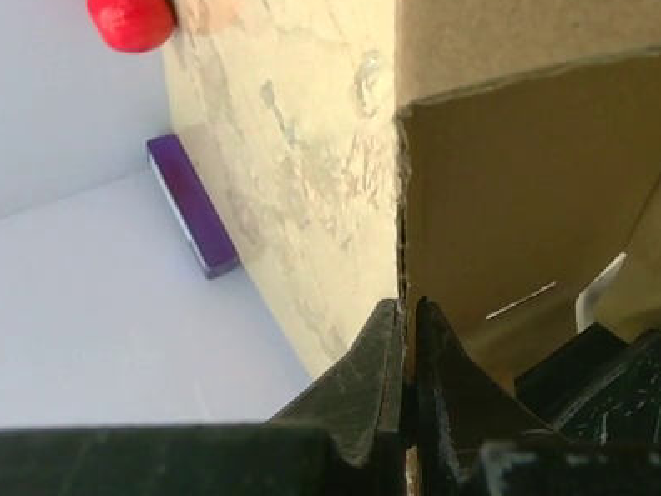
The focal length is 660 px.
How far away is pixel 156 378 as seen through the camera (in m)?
0.803

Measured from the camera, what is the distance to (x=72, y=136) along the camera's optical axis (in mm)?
819

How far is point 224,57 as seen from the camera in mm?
582

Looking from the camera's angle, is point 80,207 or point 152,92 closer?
point 152,92

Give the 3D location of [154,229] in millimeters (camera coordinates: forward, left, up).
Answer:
(895, 227, 24)

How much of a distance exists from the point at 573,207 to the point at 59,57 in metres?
0.660

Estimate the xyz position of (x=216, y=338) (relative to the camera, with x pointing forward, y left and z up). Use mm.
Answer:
(833, 137, -110)

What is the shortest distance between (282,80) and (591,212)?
0.327 m

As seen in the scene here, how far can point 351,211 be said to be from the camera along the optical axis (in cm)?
47.3

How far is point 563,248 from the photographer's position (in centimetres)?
20.6

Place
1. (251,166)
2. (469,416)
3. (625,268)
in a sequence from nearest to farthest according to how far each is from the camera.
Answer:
(469,416)
(625,268)
(251,166)

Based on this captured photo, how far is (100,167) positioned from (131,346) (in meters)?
0.239

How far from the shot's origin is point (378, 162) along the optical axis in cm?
40.4

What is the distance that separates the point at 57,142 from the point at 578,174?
2.480 feet

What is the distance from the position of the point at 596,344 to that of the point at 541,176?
0.379 ft

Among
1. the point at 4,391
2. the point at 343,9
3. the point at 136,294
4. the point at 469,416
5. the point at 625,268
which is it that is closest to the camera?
the point at 469,416

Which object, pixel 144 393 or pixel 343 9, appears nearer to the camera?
pixel 343 9

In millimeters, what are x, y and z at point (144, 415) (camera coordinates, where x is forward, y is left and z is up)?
(782, 209, -190)

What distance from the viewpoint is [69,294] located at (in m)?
0.842

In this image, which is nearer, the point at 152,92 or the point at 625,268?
the point at 625,268

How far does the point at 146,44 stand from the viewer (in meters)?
0.656

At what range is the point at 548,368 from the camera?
0.833ft

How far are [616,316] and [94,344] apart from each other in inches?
27.18
